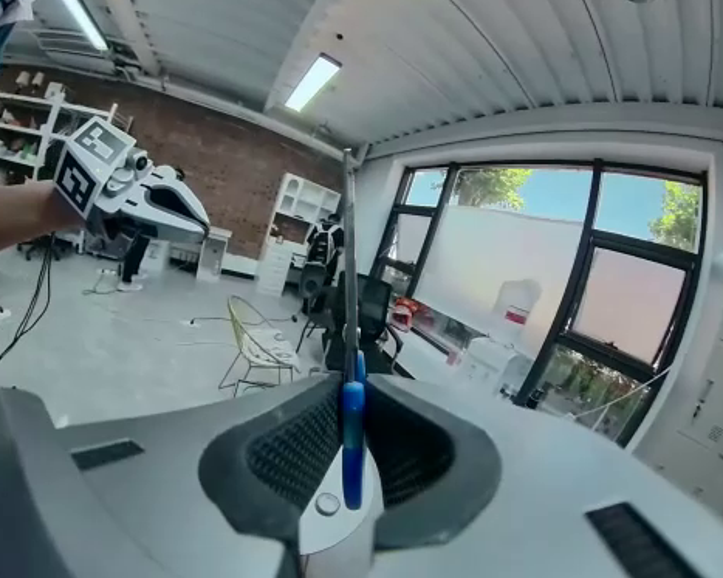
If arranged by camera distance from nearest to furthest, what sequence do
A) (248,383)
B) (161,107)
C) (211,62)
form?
1. (248,383)
2. (211,62)
3. (161,107)

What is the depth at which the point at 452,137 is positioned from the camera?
2.487 m

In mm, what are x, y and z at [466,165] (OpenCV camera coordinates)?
(1459, -1649, 2774)

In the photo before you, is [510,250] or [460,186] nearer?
[510,250]

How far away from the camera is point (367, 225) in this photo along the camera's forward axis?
13.021 feet

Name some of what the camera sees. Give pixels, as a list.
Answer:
- blue handle [350, 436]

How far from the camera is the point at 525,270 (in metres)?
2.109

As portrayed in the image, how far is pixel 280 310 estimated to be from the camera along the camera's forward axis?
331.0 centimetres

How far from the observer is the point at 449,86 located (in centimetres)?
181.2

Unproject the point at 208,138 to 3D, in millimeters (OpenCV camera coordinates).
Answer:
(-2600, -2490, 3002)

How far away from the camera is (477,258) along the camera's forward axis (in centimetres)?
258.3

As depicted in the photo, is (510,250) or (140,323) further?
(510,250)

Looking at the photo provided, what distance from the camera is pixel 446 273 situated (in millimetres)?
2908

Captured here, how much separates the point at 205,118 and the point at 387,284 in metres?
4.072

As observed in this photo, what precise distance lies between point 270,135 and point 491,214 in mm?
3844

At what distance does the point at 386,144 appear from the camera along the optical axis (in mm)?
3653

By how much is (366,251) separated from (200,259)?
9.031 feet

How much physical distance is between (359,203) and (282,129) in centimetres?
194.7
